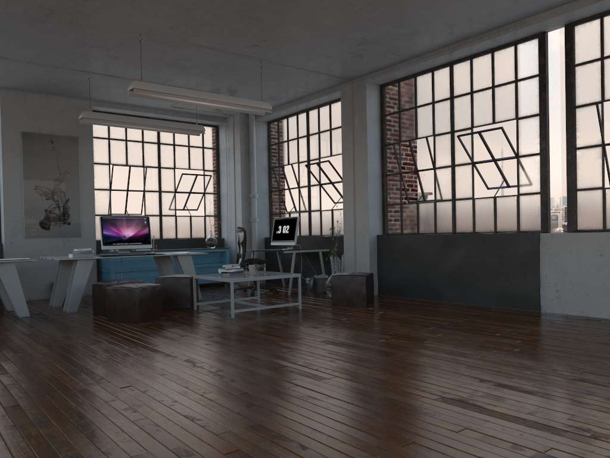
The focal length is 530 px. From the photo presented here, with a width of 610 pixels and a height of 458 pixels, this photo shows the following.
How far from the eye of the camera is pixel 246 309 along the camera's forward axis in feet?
20.0

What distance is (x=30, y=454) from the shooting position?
2.28m

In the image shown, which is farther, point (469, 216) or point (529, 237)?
point (469, 216)

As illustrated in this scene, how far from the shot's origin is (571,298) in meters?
5.70

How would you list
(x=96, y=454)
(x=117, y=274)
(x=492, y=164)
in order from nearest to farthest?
(x=96, y=454) → (x=492, y=164) → (x=117, y=274)

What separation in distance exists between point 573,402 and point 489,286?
375 cm

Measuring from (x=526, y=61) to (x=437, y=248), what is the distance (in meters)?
2.50

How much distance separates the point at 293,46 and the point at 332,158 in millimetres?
34224

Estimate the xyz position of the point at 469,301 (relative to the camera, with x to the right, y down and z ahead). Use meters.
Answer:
(2.09, 0.73, 6.69)

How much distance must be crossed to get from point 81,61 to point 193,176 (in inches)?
133

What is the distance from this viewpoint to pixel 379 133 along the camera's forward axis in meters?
7.99

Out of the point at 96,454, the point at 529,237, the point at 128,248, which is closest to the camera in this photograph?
the point at 96,454

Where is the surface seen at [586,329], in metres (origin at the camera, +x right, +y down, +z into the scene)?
(2.59, 0.79, 4.86)

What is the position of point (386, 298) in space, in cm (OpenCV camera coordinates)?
(117, 78, 752)

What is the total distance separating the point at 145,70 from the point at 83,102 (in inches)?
81.2

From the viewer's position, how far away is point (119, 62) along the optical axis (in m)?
7.01

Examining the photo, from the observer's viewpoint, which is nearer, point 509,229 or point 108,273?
point 509,229

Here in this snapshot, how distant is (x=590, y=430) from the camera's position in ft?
7.94

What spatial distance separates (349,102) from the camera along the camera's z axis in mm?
8095

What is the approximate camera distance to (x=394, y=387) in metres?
3.17

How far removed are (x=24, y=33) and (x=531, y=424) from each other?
6.32 meters

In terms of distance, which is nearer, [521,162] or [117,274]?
[521,162]

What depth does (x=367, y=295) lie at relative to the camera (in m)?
6.78
